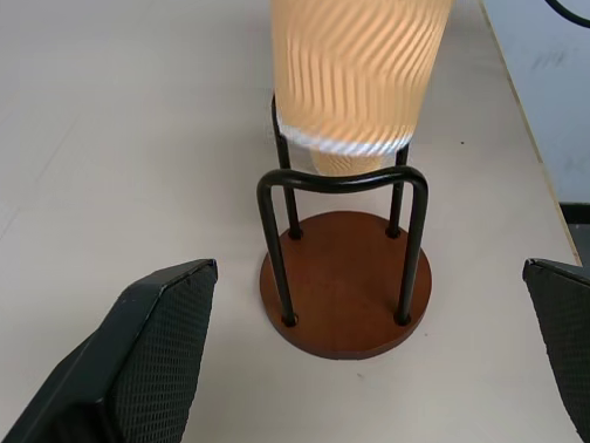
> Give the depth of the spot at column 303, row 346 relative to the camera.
0.25 meters from the camera.
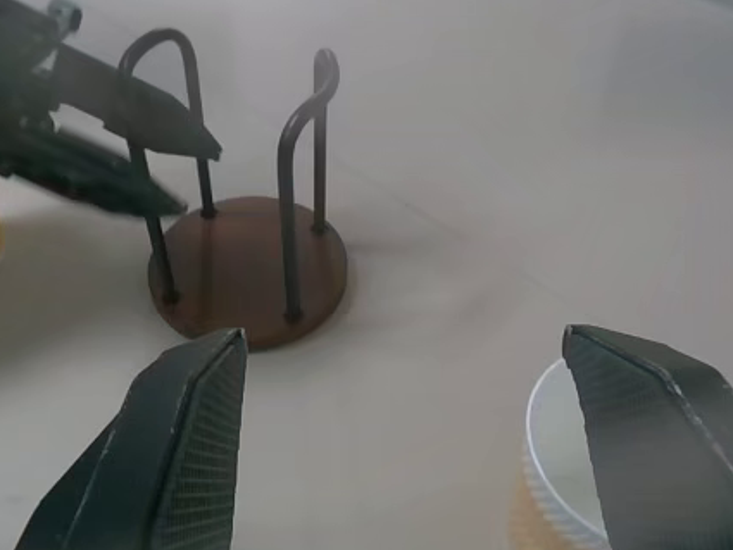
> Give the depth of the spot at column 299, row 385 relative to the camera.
0.32 meters from the camera.
